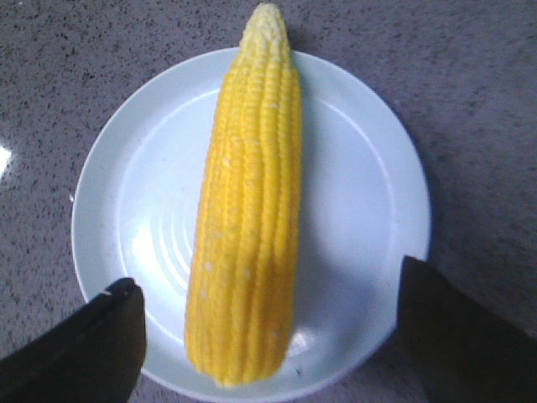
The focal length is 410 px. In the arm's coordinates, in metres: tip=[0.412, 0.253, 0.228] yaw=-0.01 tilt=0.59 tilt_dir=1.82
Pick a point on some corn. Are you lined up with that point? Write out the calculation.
Corn: pixel (241, 287)
Spot straight below the gripper: (310, 292)
Offset right in the picture ≈ -0.026 m
Offset up in the picture ≈ 0.004 m
Picture right, in the arm's axes = (cos(yaw), sin(yaw)) = (cos(-0.01), sin(-0.01)) = (1.000, -0.010)
Picture up, in the arm's axes = (-sin(yaw), cos(yaw)) = (0.010, 1.000)
Move = offset right × picture right + offset up × picture up = -0.026 × (1.000, -0.010) + 0.004 × (0.010, 1.000) = (-0.026, 0.004) m
Goal = tip + move = (0.412, 0.253) + (-0.026, 0.004) = (0.386, 0.257) m
Length of the move = √((-0.026)² + 0.004²) = 0.026 m
Lined up (within 0.02 m)? 0.026 ≥ 0.02, so no
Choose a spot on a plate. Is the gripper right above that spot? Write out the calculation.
Plate: pixel (364, 214)
Spot straight below the gripper: (310, 292)
Offset right in the picture ≈ 0.031 m
Offset up in the picture ≈ 0.039 m
Picture right, in the arm's axes = (cos(yaw), sin(yaw)) = (cos(-0.01), sin(-0.01)) = (1.000, -0.010)
Picture up, in the arm's axes = (-sin(yaw), cos(yaw)) = (0.010, 1.000)
Move = offset right × picture right + offset up × picture up = 0.031 × (1.000, -0.010) + 0.039 × (0.010, 1.000) = (0.031, 0.039) m
Goal = tip + move = (0.412, 0.253) + (0.031, 0.039) = (0.443, 0.292) m
Length of the move = √(0.031² + 0.039²) = 0.050 m
Lined up (within 0.02 m)? 0.050 ≥ 0.02, so no
